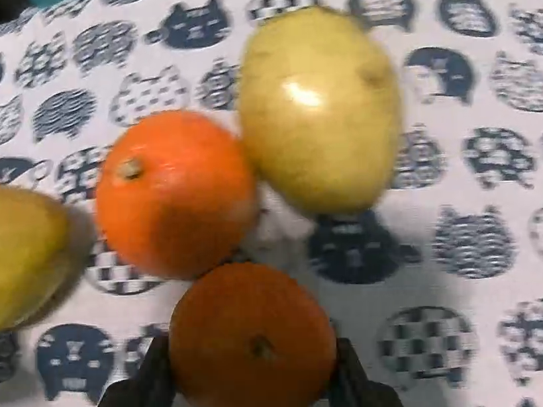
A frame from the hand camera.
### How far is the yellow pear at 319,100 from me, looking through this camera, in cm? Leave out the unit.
12.2

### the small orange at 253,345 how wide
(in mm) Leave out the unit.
43

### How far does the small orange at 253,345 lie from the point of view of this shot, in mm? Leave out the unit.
92

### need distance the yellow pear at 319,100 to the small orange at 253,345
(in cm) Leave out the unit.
7.8

